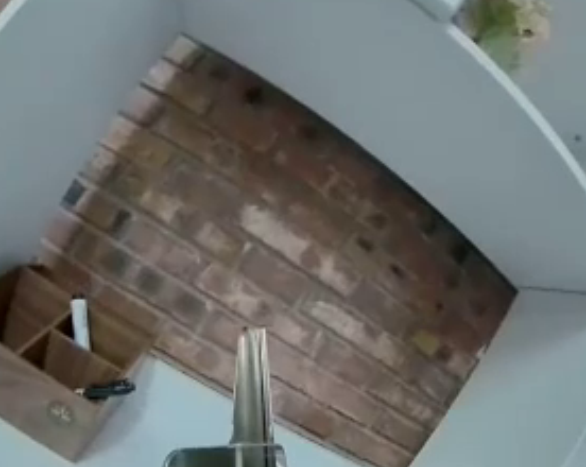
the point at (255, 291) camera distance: 50.9 cm
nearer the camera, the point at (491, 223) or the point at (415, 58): The point at (415, 58)
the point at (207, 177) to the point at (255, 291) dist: 19.9 cm
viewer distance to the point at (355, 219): 55.5 cm
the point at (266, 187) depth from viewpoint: 53.4 cm
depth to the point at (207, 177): 51.9 cm
